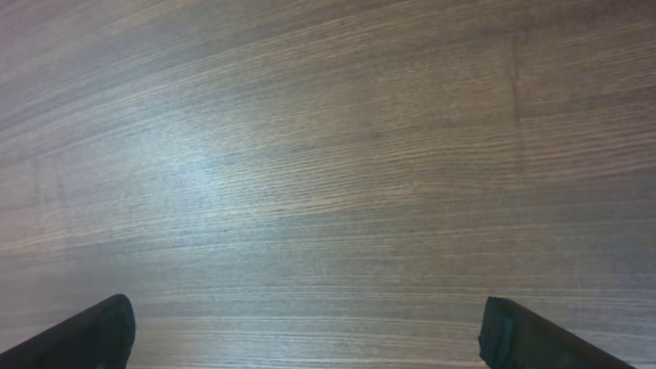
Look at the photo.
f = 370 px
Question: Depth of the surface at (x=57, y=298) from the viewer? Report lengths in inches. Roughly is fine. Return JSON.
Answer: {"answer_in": 15}

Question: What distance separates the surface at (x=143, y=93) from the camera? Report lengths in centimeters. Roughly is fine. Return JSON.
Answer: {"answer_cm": 35}

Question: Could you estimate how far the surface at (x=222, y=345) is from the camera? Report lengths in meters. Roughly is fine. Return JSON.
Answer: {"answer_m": 0.33}

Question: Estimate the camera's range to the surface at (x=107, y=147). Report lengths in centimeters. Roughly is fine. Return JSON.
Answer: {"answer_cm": 37}

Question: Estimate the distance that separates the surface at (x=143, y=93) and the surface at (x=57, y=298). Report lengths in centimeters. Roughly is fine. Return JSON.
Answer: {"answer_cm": 25}

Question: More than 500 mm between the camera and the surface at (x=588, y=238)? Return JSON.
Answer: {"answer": false}

